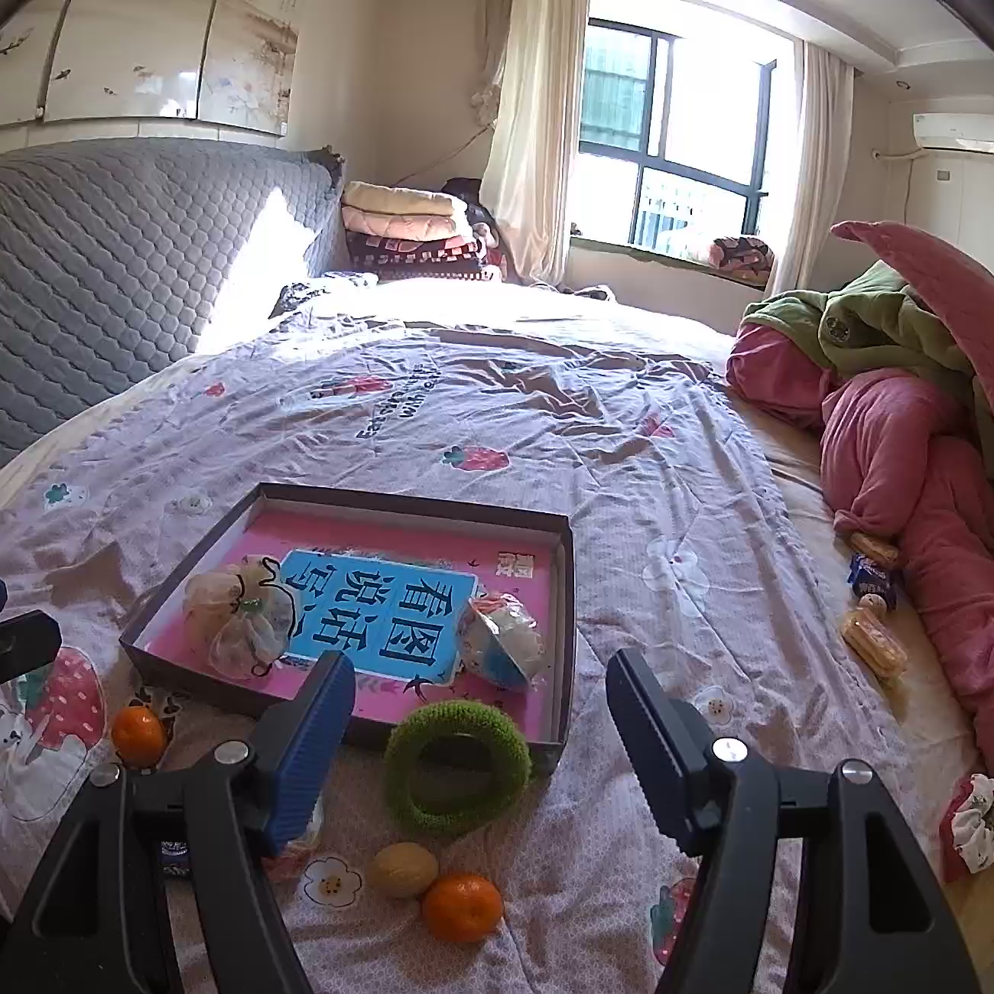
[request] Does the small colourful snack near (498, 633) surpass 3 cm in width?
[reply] yes
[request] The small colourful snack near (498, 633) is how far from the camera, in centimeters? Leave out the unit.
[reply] 26.2
